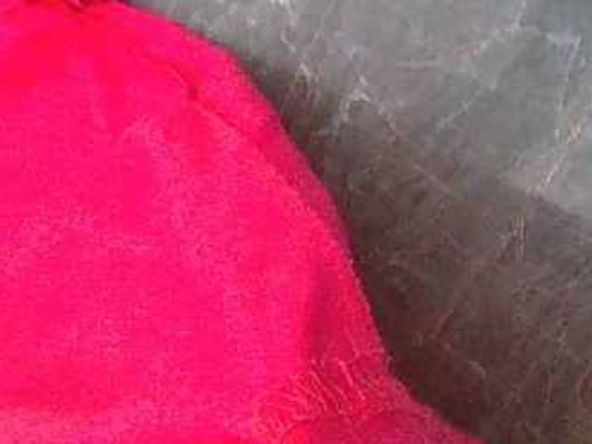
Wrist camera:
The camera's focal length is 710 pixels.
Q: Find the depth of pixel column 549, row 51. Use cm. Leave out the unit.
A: 25.2
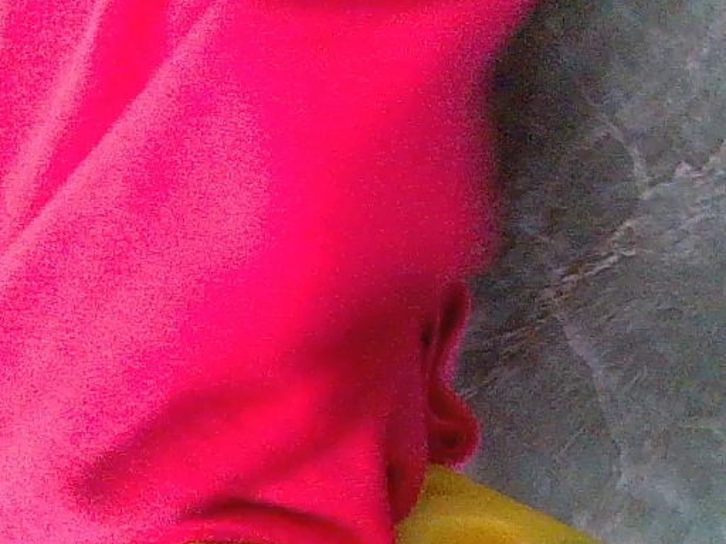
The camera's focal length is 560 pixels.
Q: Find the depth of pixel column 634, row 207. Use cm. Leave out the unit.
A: 10.2
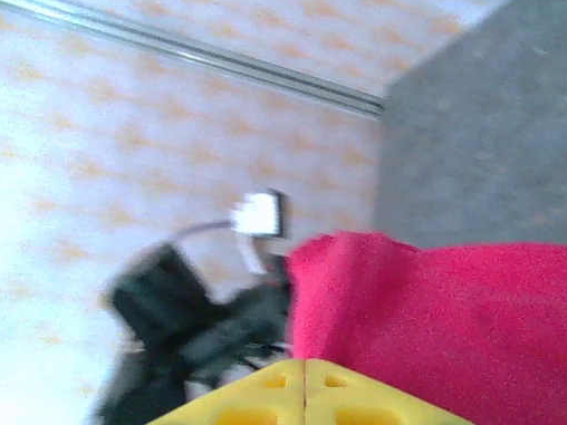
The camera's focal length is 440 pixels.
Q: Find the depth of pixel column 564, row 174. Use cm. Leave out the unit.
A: 44.6
